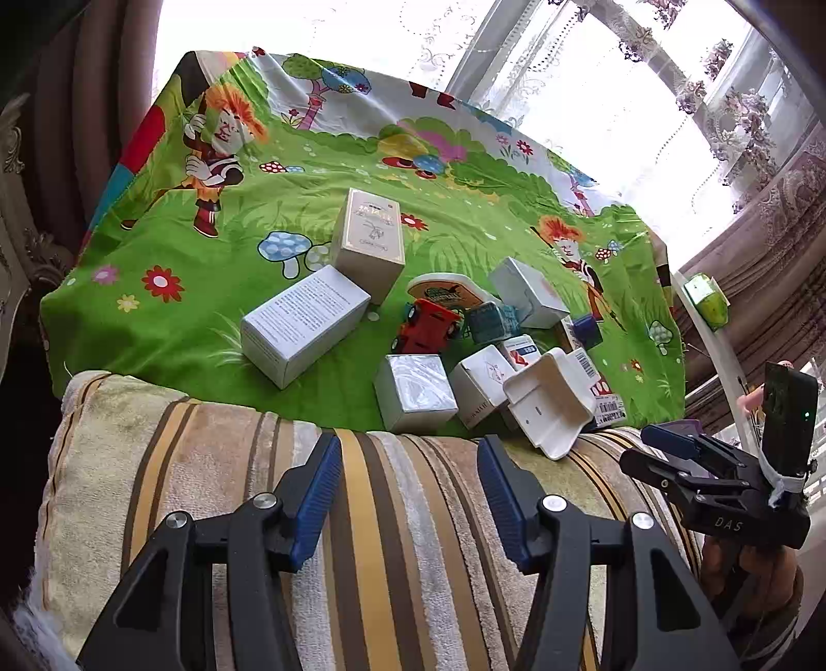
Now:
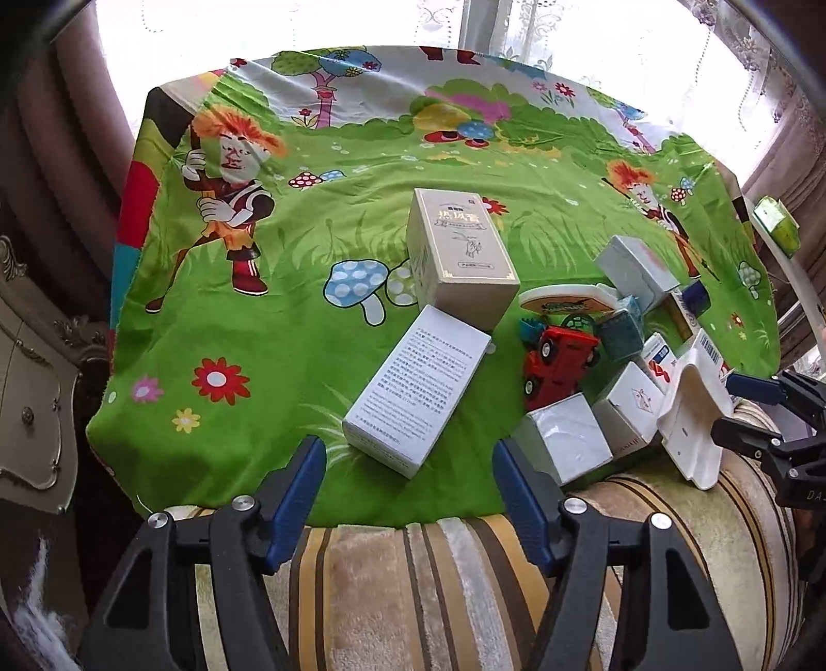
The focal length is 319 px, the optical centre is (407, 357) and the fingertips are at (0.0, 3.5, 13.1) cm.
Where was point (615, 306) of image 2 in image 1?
[484, 299]
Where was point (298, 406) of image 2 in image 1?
[212, 313]
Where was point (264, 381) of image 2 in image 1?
[194, 294]
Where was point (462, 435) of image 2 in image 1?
[333, 369]
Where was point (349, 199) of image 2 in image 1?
[302, 190]
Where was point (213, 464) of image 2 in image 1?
[136, 340]
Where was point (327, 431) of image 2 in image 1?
[229, 339]
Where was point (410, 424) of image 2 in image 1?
[289, 332]
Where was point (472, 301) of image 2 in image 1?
[365, 270]
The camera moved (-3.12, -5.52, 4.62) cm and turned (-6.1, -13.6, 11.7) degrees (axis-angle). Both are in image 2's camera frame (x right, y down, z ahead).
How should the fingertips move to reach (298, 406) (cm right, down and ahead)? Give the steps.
In image 1: (212, 313)
Lens distortion: large, but it mostly cancels out here
With the camera's turn undone = (212, 313) rotated by (6.1, 13.6, -11.7) degrees = (295, 314)
Disparity in y = 314 − 406 = -92 px
Pixels from centre = 314 − 357 = -43 px
Depth = (focal length × move down − pixels from centre × move ahead) ÷ disparity = (319 × (-5.52) − (-43) × 4.62) ÷ (-92) = (-1760.88 − (-198.66)) ÷ (-92) = -1562.22 ÷ (-92) = 17.0 cm
Right of the camera ≈ -6.1 cm
Down from the camera ≈ 2.8 cm
Offset = (right, down, depth) − fingertips = (-6.1, 2.8, 17.0) − (0.0, 3.5, 13.1) = (-6.1, -0.7, 3.9) cm
Would the fingertips close on that exact spot? no
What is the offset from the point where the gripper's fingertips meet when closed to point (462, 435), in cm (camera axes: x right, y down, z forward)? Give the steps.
In image 1: (333, 369)
Lens distortion: small
With the camera's turn undone = (333, 369) rotated by (6.1, 13.6, -11.7) degrees = (410, 342)
Disparity in y = 342 − 435 = -93 px
Pixels from centre = 342 − 357 = -15 px
Depth = (focal length × move down − pixels from centre × move ahead) ÷ disparity = (319 × (-5.52) − (-15) × 4.62) ÷ (-93) = (-1760.88 − (-69.3)) ÷ (-93) = -1691.58 ÷ (-93) = 18.2 cm
Right of the camera ≈ 3.3 cm
Down from the camera ≈ 4.6 cm
Offset = (right, down, depth) − fingertips = (3.3, 4.6, 18.2) − (0.0, 3.5, 13.1) = (3.3, 1.1, 5.1) cm
Would the fingertips close on that exact spot? no
